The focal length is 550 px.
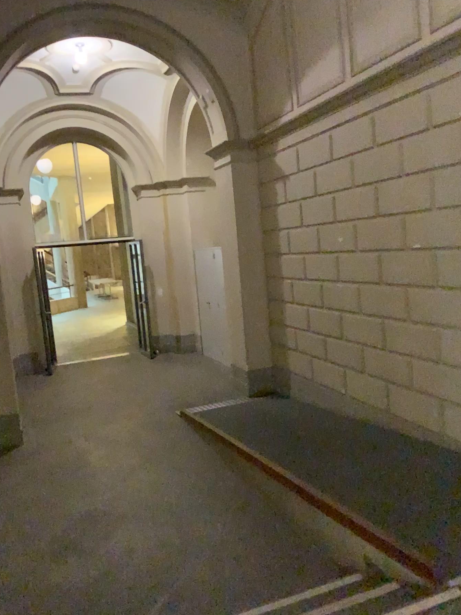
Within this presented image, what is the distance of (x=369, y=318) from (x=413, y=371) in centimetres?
71

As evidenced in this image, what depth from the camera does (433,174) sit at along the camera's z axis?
3.83 meters

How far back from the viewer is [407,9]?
12.8 feet

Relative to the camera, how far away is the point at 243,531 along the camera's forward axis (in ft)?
12.1

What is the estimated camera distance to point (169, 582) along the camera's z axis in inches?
125

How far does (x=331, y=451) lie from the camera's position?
429cm

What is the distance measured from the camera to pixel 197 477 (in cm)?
455

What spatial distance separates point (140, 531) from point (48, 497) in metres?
1.04

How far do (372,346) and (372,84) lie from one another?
7.24 feet

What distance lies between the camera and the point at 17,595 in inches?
126

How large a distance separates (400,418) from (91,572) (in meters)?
2.66

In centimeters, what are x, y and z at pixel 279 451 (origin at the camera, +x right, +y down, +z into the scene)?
(40, 119, 452)

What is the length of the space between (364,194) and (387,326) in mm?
1133

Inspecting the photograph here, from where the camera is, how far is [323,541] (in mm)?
3313

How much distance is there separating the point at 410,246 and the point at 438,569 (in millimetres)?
2411

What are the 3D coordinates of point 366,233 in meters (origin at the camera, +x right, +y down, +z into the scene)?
(1.18, -0.64, 4.72)

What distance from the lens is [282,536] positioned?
3.59 meters

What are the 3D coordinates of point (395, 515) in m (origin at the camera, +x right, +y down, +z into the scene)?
(0.90, 1.15, 3.03)
